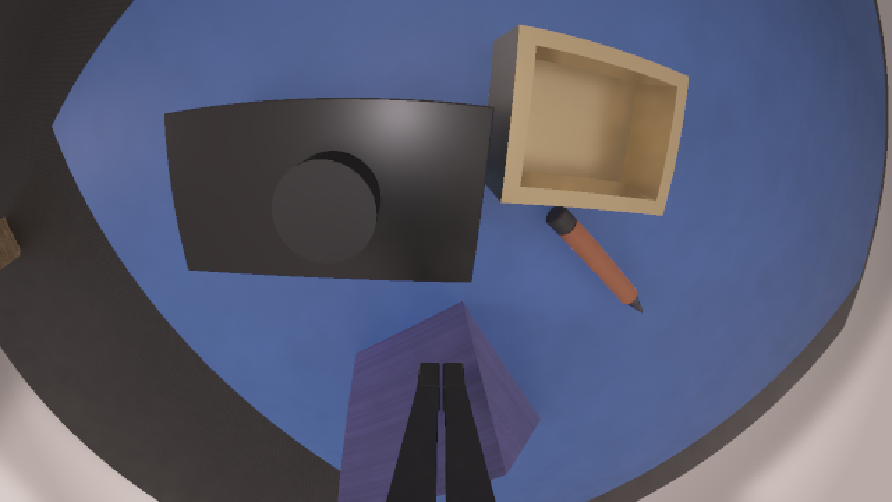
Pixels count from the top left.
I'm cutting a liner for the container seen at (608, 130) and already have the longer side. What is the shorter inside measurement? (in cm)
5.3

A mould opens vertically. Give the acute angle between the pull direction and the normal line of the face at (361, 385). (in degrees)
90

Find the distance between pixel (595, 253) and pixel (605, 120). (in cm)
7.0

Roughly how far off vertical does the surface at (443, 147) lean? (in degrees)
90

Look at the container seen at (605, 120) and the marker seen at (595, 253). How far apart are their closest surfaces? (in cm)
0.9

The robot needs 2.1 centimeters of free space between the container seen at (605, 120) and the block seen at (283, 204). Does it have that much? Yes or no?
No.

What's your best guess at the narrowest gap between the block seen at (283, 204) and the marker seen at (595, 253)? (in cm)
4.8

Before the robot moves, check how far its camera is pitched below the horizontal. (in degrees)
63

